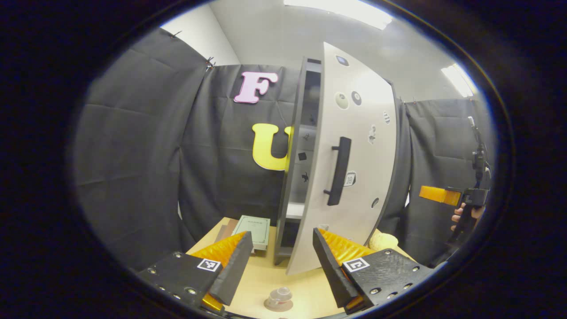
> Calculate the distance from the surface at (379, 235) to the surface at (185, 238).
Approximately 56.0 inches
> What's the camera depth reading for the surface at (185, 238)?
Approximately 31.4 inches
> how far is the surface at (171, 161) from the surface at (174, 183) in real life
Approximately 6.7 inches
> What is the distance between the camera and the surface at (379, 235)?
Approximately 23.0 inches
